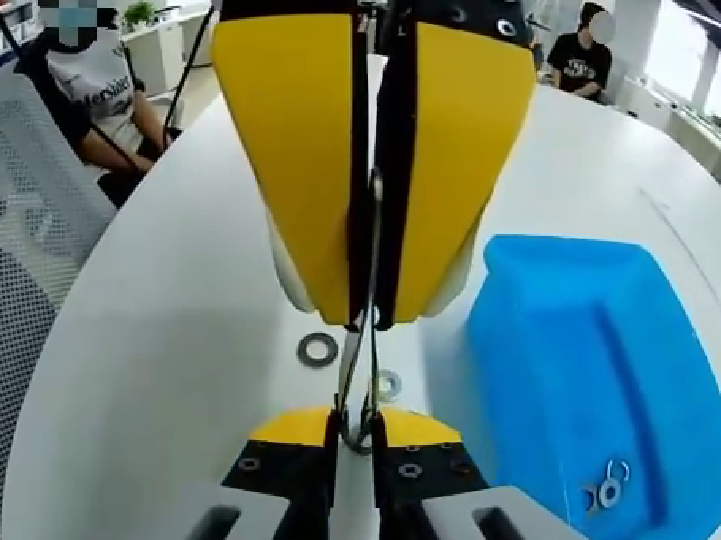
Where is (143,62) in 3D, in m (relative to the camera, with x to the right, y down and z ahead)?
(-2.082, -1.956, 2.235)

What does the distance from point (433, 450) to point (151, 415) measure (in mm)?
127

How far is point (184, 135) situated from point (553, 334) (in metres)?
0.384

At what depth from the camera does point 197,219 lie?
216 millimetres

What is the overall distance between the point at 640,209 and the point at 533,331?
0.277 meters

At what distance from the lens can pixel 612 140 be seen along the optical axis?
17.05 inches

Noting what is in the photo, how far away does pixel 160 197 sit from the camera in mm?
233

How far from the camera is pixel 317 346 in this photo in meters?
0.160

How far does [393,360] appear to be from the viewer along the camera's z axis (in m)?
0.157

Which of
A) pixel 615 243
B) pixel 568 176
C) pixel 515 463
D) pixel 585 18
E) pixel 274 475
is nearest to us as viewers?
pixel 274 475

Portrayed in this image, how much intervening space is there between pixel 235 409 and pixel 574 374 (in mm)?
174

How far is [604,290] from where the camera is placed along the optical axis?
0.558 ft

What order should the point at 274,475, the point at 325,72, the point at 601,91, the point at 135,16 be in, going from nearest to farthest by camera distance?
the point at 325,72, the point at 274,475, the point at 601,91, the point at 135,16

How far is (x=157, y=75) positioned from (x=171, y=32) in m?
0.461

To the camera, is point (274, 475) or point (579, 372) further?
point (579, 372)

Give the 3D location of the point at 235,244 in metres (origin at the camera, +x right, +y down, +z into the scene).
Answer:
(-0.079, -0.016, 0.202)

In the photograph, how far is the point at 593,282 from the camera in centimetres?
16.4

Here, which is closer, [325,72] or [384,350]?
[325,72]

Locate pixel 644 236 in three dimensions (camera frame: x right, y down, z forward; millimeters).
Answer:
(288, -31, 249)

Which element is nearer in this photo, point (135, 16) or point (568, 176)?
point (568, 176)

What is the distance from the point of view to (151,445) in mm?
114

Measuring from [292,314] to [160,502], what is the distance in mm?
117

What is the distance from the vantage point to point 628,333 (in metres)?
0.157
